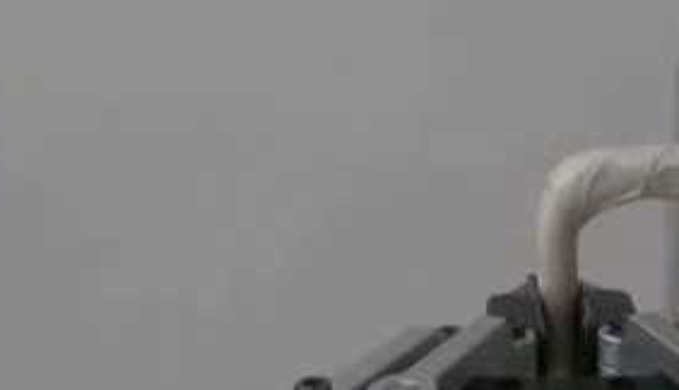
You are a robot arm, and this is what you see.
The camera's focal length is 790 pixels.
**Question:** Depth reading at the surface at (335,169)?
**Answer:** 546 mm

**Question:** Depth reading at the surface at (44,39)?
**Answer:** 574 mm

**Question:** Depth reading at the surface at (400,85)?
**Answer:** 531 mm

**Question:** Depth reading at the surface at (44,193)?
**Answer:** 586 mm

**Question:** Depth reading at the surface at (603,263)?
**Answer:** 521 mm

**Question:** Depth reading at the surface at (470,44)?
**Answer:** 520 mm

